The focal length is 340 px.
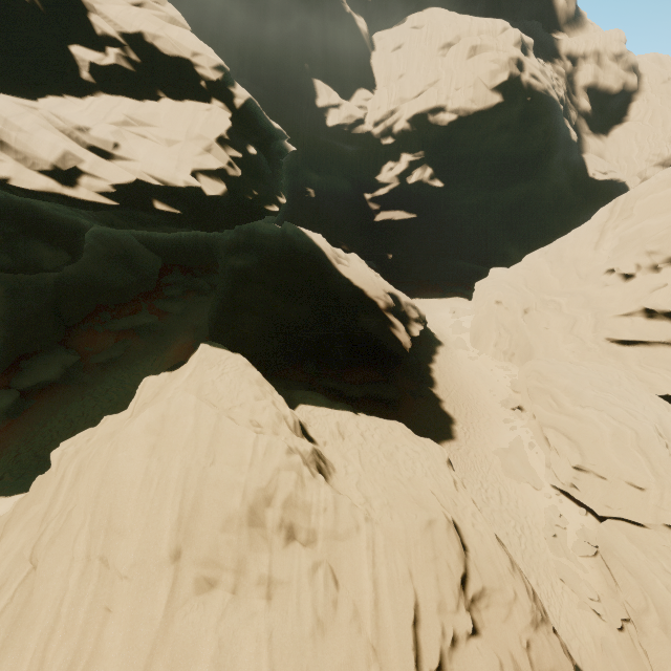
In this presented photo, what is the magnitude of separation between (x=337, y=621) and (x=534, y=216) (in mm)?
73402

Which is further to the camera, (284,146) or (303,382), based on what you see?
(303,382)

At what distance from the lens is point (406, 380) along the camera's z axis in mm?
28406

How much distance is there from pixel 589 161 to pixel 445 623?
84246 millimetres

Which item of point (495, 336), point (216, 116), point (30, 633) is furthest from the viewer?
point (495, 336)

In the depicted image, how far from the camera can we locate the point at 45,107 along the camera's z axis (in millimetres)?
13031

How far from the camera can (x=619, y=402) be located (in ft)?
69.4

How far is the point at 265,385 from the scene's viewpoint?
44.9 feet

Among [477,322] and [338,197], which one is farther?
[338,197]

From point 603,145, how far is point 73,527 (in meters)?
102

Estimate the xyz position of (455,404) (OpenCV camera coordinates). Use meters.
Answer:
(9.93, 5.68, 27.77)

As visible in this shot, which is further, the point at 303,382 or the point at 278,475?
the point at 303,382

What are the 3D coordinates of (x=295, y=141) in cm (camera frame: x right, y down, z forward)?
(-637, -3071, 5297)

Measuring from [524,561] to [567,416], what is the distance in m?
9.43

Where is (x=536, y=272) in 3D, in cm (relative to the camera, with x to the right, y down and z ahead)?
(2106, -665, 3519)

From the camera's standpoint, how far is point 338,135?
53375 millimetres

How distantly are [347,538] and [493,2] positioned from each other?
316 feet

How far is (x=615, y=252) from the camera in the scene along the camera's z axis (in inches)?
1081

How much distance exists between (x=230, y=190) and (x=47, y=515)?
13878 mm

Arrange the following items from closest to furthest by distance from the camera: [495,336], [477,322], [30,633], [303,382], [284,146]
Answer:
[30,633] → [284,146] → [303,382] → [495,336] → [477,322]

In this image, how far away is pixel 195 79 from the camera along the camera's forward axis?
16469 mm

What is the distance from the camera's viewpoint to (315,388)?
85.7 ft

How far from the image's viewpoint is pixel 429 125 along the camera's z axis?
51.4m
